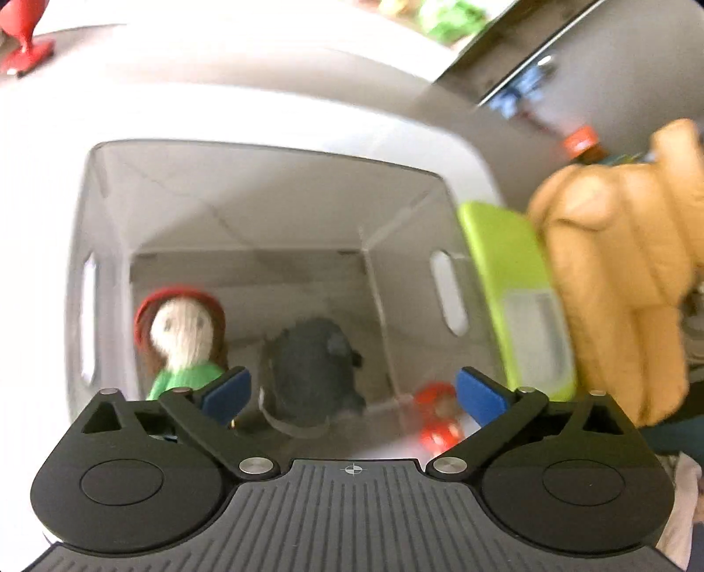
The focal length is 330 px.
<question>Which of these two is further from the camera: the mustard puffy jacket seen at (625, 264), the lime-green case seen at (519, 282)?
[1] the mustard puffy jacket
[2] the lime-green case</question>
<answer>[1] the mustard puffy jacket</answer>
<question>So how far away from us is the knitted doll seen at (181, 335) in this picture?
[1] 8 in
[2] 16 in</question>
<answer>[1] 8 in</answer>
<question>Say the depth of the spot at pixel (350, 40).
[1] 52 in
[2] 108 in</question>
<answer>[1] 52 in</answer>
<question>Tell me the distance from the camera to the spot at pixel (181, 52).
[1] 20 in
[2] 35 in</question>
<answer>[2] 35 in</answer>
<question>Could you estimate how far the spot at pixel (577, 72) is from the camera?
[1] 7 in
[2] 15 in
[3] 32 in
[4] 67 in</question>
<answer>[4] 67 in</answer>
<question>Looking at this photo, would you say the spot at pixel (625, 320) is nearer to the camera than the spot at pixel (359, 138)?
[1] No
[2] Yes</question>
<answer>[1] No</answer>
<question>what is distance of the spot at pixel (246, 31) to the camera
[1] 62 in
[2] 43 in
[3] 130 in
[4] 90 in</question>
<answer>[2] 43 in</answer>
